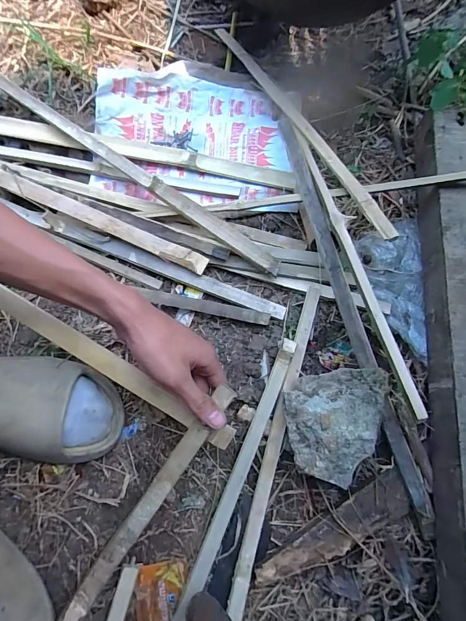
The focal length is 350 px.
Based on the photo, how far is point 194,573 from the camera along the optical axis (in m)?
0.381

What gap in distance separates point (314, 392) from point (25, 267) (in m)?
0.300

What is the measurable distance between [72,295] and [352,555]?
0.389 meters

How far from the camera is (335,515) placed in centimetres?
36.8

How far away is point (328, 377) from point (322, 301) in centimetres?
11.2

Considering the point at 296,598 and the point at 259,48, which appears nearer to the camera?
the point at 296,598

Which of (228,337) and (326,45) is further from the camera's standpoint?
(326,45)

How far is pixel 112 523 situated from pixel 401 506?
312mm

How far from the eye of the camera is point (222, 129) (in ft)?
1.803

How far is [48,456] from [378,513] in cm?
35.8

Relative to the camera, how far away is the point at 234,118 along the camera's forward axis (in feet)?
1.810

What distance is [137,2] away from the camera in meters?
0.597

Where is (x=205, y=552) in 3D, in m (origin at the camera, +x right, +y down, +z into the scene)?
(-0.030, 0.266, 0.385)

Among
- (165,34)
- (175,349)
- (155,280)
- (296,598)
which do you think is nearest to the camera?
(175,349)

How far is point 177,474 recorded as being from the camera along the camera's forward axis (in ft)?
1.110

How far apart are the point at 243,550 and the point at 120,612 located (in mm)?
137

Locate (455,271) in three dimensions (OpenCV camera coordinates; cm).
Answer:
(24.1, -4.2, 37.8)

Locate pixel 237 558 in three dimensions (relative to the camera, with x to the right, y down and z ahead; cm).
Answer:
(0.5, 26.5, 37.3)

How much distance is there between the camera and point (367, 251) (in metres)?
0.457

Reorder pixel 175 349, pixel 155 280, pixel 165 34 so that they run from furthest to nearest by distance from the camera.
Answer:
pixel 165 34
pixel 155 280
pixel 175 349

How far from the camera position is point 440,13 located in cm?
61.5

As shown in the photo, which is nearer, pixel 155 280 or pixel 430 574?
pixel 430 574

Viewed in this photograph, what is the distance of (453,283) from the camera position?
37.5cm
